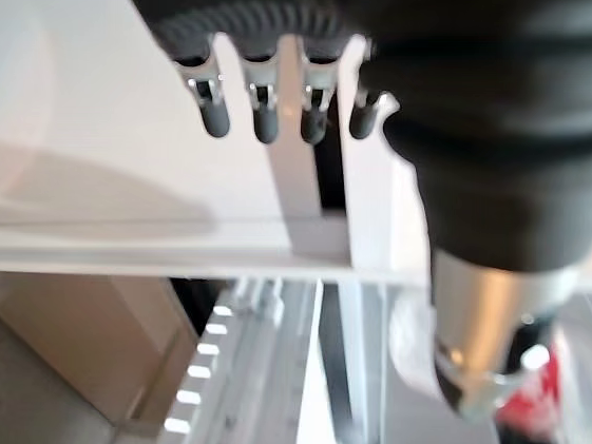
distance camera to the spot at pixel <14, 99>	33.4 cm.
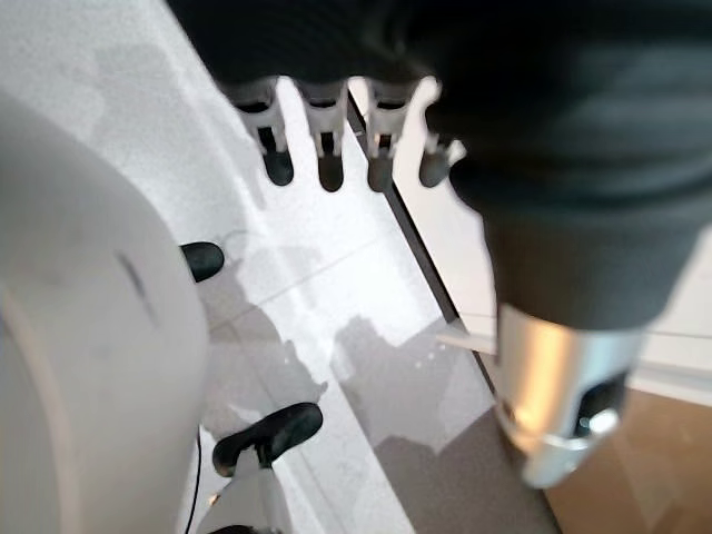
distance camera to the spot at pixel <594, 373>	9.6 cm.
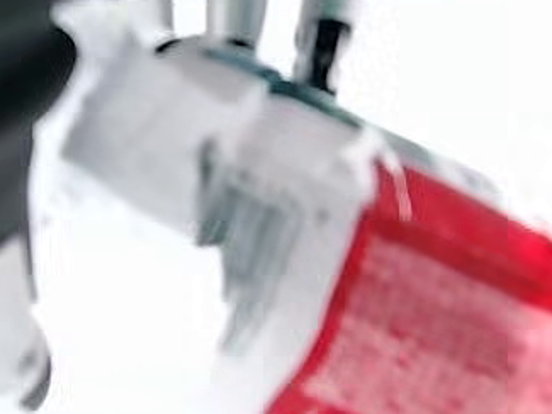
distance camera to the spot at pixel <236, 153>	9.6 cm.
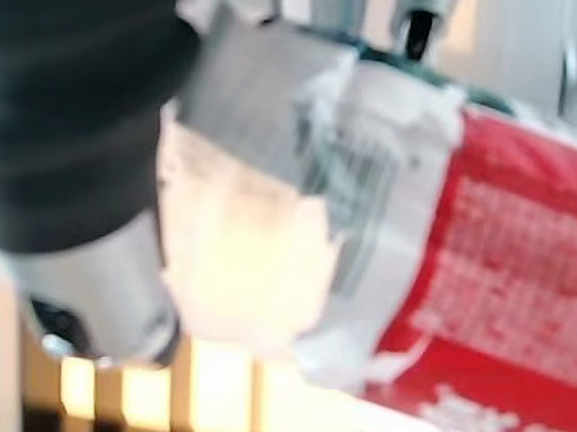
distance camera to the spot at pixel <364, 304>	9.2 cm.
